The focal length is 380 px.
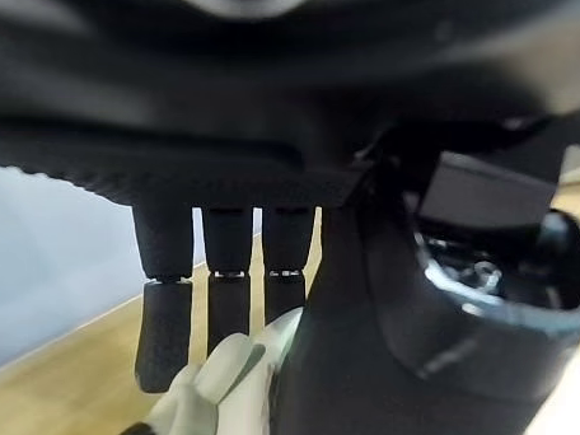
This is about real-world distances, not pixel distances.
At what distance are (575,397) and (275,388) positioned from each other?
0.11m

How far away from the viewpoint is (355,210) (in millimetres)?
63

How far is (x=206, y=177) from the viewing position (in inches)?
2.59

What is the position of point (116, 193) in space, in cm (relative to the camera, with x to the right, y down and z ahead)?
(-3.4, -0.4, 7.4)

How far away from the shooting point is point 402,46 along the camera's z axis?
0.152ft

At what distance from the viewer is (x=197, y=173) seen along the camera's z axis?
0.06m

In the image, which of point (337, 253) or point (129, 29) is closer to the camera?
point (129, 29)

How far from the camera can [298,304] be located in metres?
0.14

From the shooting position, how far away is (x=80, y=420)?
6.35 inches

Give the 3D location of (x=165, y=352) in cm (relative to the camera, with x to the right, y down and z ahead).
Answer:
(-4.1, 4.5, 12.2)

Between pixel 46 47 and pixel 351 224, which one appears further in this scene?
pixel 351 224

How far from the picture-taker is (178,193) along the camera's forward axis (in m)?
0.08

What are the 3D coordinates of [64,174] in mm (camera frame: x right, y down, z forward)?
(-35, -7, 60)

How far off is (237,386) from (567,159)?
7.1 cm

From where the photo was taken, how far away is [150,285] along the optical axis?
129 millimetres

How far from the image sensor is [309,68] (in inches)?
1.86

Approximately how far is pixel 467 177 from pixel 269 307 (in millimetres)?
95

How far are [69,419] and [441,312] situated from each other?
0.18 m

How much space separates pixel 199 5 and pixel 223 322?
107 millimetres

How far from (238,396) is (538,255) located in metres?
0.06
